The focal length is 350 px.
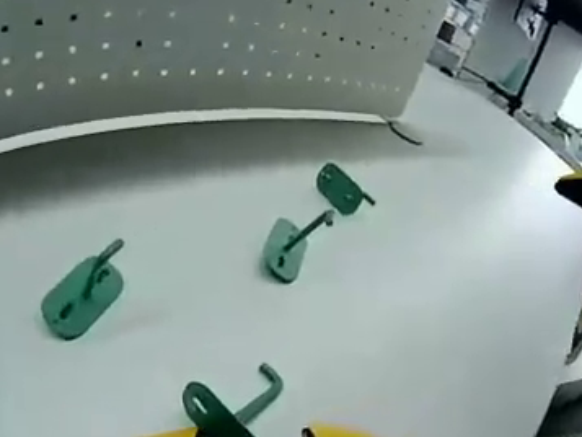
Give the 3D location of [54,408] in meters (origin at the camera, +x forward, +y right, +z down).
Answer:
(0.098, -0.094, 0.073)

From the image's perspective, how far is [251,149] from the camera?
291 mm

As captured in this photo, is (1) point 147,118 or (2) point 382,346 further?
(1) point 147,118

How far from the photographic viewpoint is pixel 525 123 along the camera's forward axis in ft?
8.093

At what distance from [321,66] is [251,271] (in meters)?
0.255

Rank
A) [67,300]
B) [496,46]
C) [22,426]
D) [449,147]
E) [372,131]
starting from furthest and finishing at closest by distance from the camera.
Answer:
[496,46] → [449,147] → [372,131] → [67,300] → [22,426]

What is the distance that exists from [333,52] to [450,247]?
22.7 centimetres

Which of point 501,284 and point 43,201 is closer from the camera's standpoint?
point 43,201

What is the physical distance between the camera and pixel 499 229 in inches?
13.61

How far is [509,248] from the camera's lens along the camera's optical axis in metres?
0.320

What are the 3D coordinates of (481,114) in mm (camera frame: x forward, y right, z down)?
(968, 621, -352)

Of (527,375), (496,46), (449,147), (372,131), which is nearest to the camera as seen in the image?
(527,375)

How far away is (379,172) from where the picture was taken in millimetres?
335

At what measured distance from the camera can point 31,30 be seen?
165 millimetres

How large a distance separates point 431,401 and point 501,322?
0.114 metres

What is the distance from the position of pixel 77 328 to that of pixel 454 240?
29.1 cm

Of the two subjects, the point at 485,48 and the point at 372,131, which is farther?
the point at 485,48

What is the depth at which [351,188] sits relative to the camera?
25.1 centimetres

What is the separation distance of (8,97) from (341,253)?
27.0 centimetres

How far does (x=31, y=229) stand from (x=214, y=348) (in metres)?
0.129

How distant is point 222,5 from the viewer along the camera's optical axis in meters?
0.243

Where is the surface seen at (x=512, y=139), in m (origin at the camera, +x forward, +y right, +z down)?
(0.902, 0.694, -0.269)

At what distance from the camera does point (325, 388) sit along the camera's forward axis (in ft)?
0.479
